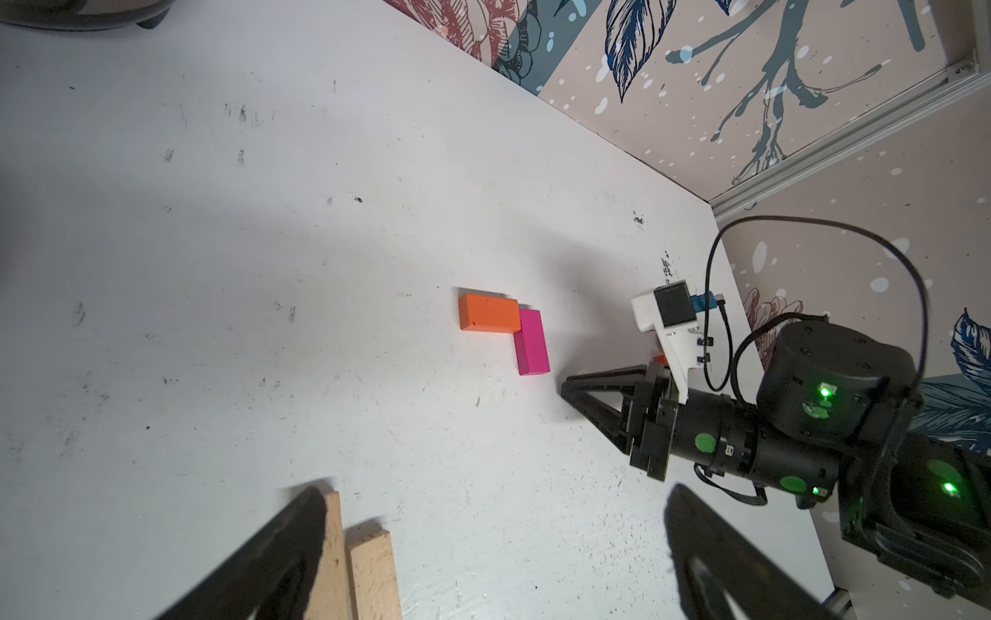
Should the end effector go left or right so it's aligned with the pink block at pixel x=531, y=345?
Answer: right
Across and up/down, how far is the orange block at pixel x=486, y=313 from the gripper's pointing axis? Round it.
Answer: 1 centimetre left, 6 centimetres down
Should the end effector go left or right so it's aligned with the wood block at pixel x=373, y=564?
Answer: left
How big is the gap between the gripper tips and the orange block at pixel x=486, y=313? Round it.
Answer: roughly 23 centimetres
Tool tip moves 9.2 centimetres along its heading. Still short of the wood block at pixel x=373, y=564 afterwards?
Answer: no
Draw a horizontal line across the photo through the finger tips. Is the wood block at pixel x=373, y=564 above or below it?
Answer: below
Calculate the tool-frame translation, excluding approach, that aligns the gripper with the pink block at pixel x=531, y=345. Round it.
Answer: 4 centimetres right, 10 centimetres down
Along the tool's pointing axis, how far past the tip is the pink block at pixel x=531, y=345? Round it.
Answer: roughly 22 centimetres
